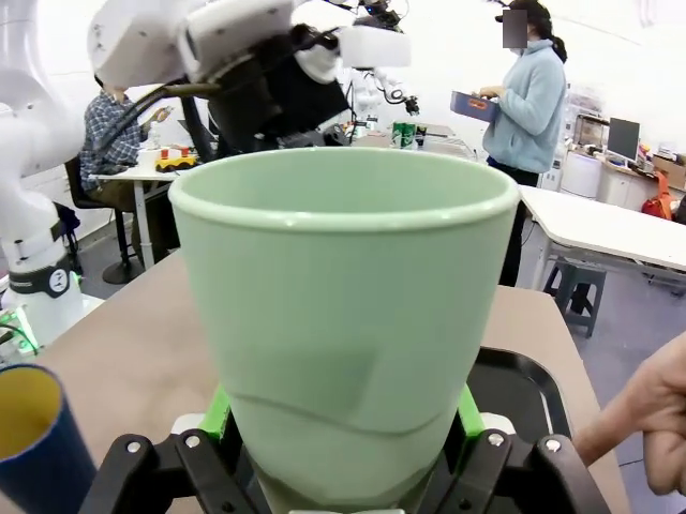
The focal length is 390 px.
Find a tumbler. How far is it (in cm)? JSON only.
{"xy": [348, 321], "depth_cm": 6.2}
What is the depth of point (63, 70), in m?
2.019
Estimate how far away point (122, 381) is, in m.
0.321
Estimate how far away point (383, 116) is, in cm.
344.7
